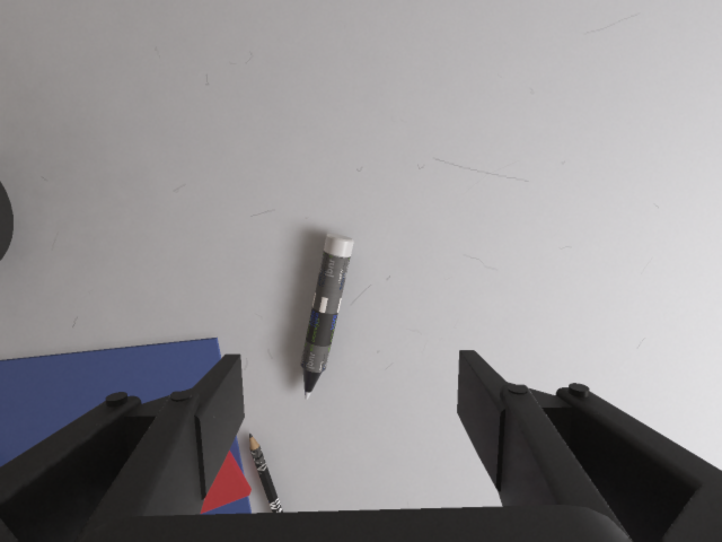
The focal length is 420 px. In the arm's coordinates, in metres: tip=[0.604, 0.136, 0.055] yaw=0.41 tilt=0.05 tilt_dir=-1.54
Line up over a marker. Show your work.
Marker: pixel (325, 308)
Where the gripper would land: (353, 275)
Offset right in the picture ~ -0.018 m
Offset up in the picture ~ -0.017 m
Picture right, in the arm's axes = (cos(yaw), sin(yaw)) = (cos(0.41), sin(0.41)) = (0.917, 0.399)
Picture up, in the arm's axes = (-sin(yaw), cos(yaw)) = (-0.399, 0.917)
Move = offset right * picture right + offset up * picture up = -0.018 * (0.917, 0.399) + (-0.017) * (-0.399, 0.917) = (-0.010, -0.023) m
Target = tip + move = (0.604, 0.136) + (-0.010, -0.023) = (0.594, 0.113) m
Length of the move = sqrt((-0.010)**2 + (-0.023)**2) = 0.025 m
Lined up already (within 0.02 m)? 0.025 >= 0.02, so no
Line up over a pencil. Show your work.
Pencil: pixel (264, 475)
Where the gripper would land: (353, 275)
Offset right in the picture ~ -0.066 m
Offset up in the picture ~ -0.148 m
Picture right, in the arm's axes = (cos(yaw), sin(yaw)) = (cos(0.41), sin(0.41)) = (0.917, 0.399)
Picture up, in the arm's axes = (-sin(yaw), cos(yaw)) = (-0.399, 0.917)
Move = offset right * picture right + offset up * picture up = -0.066 * (0.917, 0.399) + (-0.148) * (-0.399, 0.917) = (-0.001, -0.162) m
Target = tip + move = (0.604, 0.136) + (-0.001, -0.162) = (0.603, -0.026) m
Length of the move = sqrt((-0.001)**2 + (-0.162)**2) = 0.162 m
Lined up already (within 0.02 m)? 0.162 >= 0.02, so no
